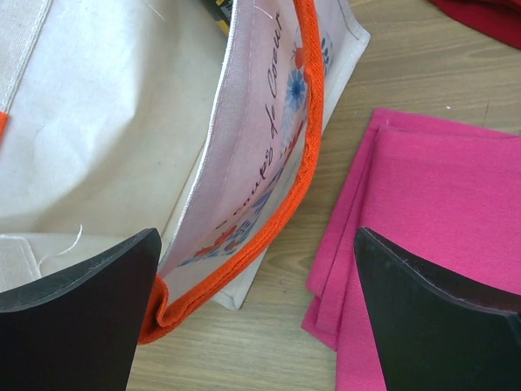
If this photo were printed as a transparency, would the pink cloth at [446, 189] appear on the left or right when viewed face-down?
left
Sliding the camera sideways to centre the canvas bag at [142, 123], which way should it move, left or right?
left
Which half of the photo, right or left, would you crop off to keep the part of the pink cloth at [446, 189]?
left
Suppose a sheet of paper hides the photo's right half. Would most of the canvas bag at [142, 123] be hidden?
no
